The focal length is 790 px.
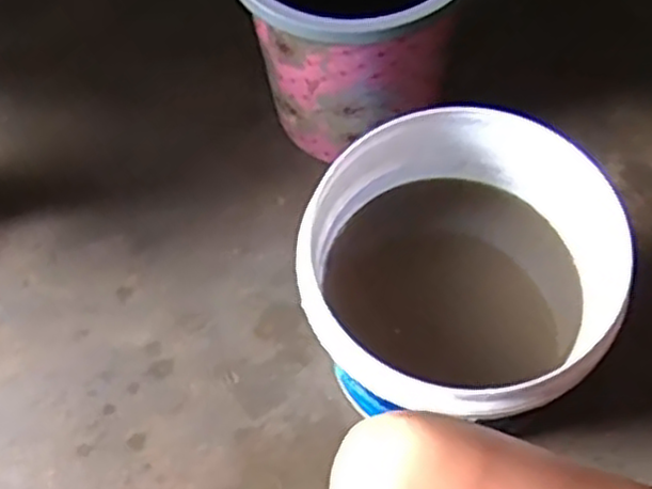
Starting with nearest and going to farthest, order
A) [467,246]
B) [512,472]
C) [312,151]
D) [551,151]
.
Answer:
[512,472], [551,151], [467,246], [312,151]

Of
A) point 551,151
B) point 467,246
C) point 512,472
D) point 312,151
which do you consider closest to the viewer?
point 512,472

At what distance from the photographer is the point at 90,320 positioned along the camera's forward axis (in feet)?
2.93

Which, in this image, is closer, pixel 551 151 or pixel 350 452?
pixel 350 452

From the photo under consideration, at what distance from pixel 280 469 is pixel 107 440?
7.47 inches

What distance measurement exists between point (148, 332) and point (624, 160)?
60.4 cm

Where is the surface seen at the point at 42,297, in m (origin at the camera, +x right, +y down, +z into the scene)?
(-0.335, 0.062, 0.915)

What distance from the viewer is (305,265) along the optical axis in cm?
65.0

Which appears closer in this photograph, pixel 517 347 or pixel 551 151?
pixel 551 151

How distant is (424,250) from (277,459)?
27.3 centimetres

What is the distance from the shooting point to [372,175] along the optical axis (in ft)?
2.44

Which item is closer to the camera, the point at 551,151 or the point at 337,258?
the point at 551,151

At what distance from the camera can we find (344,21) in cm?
71.6

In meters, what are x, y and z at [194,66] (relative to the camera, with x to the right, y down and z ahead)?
(-0.180, -0.242, 1.079)

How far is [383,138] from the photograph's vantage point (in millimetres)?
707

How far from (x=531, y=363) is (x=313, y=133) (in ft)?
1.19

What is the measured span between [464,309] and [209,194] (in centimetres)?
35.3

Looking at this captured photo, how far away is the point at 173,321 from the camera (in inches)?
35.47

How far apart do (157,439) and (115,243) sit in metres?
0.26

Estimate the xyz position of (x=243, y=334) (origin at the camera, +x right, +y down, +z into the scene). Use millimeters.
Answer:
(-94, 103, 896)

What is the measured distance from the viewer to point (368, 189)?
763 mm

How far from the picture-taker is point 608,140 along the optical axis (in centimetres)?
98.5

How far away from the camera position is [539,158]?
0.72 metres
